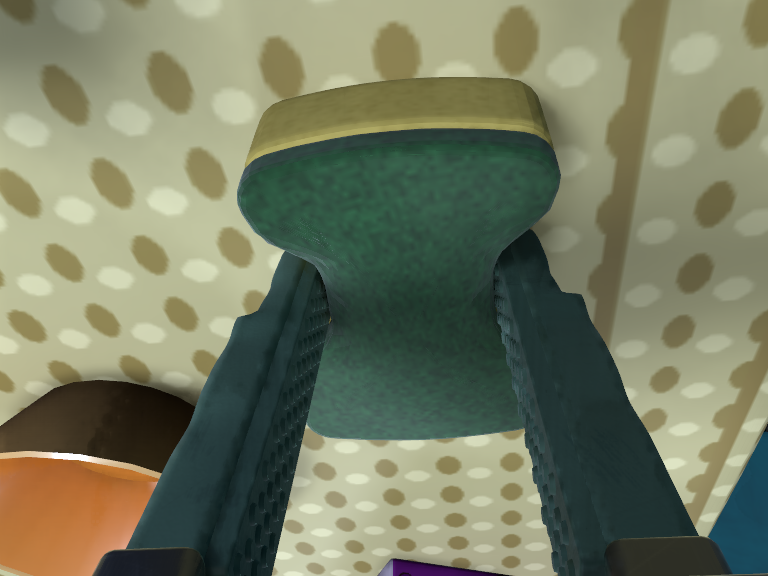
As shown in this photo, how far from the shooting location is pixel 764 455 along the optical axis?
94.0 cm

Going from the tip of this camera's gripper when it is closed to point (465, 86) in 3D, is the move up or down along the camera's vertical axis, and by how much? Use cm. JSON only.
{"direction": "up", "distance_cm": 3.6}

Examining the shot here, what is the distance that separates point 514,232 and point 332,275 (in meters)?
0.04

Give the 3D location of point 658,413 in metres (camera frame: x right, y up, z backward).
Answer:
(0.098, -0.045, -0.231)

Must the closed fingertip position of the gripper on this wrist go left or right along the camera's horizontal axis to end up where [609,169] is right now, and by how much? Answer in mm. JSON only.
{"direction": "right", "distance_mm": 48}

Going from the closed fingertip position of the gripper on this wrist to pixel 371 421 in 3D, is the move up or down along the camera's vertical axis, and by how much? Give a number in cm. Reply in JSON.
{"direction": "down", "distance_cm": 4.4}

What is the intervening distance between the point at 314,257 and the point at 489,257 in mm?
38

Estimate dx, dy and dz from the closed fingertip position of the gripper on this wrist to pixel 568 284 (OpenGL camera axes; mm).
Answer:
(46, -5, -18)

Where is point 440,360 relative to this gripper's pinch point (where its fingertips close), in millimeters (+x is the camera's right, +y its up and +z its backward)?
(7, -24, 8)

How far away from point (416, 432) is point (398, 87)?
0.10 m

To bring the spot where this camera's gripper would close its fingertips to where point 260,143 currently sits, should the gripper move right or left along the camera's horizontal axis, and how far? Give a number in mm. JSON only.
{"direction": "left", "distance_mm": 32}

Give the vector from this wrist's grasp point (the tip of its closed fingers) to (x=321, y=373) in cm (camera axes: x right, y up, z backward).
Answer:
(-2.3, -2.9, 0.0)

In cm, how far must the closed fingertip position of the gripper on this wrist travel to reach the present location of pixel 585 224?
4.7

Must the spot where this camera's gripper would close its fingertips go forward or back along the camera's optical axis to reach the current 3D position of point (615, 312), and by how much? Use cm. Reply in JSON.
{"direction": "forward", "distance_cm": 2.6}

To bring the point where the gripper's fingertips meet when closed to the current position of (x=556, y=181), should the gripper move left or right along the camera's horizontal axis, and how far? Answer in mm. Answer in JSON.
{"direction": "right", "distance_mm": 26}

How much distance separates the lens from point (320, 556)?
326 mm

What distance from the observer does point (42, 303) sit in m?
0.20

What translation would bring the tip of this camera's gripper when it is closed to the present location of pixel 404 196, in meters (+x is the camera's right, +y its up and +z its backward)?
(-0.003, 0.011, 0.042)

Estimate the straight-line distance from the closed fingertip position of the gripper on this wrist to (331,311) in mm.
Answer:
26

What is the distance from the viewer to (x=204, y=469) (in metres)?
0.09
